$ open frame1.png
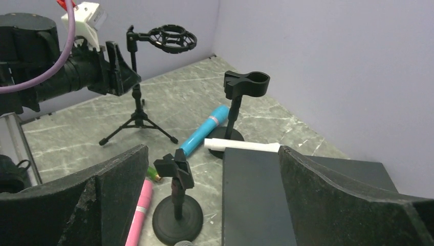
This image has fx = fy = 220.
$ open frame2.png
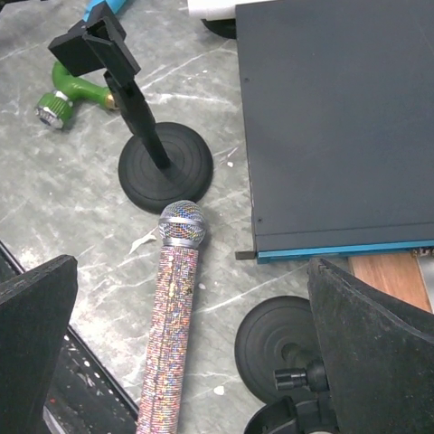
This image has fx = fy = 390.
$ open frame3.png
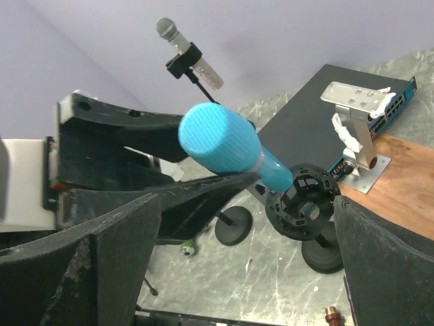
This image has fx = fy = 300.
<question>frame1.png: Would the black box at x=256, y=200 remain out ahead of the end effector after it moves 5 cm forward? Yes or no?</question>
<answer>yes</answer>
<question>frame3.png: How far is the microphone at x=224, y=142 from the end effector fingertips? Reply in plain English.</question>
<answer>It measures 4.5 cm.</answer>
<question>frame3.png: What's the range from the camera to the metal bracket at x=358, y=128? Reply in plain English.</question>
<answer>Estimated at 50.4 cm.</answer>
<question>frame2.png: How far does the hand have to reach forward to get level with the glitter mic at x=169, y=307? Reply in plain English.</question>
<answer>The glitter mic at x=169, y=307: 9.6 cm.</answer>
